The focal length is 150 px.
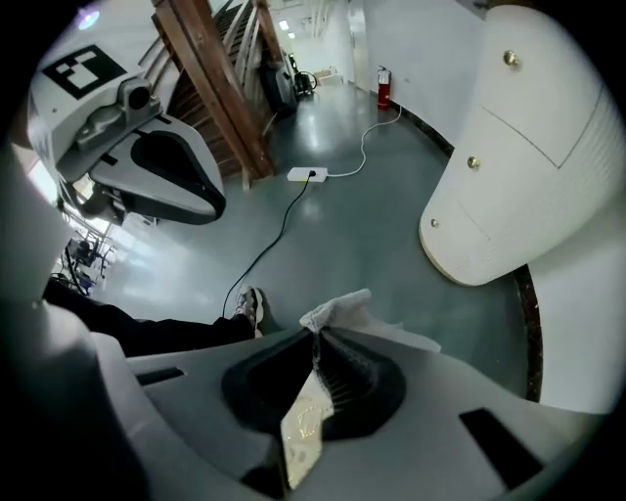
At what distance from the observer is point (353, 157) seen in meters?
0.815

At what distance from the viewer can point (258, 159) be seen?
2.569 ft

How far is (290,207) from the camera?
72.0 centimetres

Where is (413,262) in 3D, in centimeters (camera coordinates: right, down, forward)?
(36.4, 3.4, 49.1)

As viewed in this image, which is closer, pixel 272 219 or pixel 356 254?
pixel 356 254

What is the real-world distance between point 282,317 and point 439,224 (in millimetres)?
610

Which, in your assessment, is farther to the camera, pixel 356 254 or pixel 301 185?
pixel 301 185

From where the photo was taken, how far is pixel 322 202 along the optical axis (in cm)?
69.4

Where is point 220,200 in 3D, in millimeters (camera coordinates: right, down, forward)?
(-75, -42, 101)

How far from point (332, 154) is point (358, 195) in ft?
1.433

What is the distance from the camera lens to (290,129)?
122.1cm

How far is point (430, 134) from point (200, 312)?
6.019 ft

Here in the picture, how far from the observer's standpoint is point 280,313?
0.510 meters

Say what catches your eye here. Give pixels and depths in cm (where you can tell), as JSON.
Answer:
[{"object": "pale cloth", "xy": [344, 310]}, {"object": "wooden staircase", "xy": [215, 79]}, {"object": "cream padded seat", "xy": [508, 147]}, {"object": "white power strip", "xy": [308, 174], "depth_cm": 78.2}, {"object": "red fire extinguisher", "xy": [382, 85]}, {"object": "floor", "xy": [372, 215], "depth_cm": 60.9}]

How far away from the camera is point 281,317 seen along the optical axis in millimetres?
504

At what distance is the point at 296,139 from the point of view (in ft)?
3.514

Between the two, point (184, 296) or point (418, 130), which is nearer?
point (184, 296)

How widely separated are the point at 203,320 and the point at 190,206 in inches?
28.45
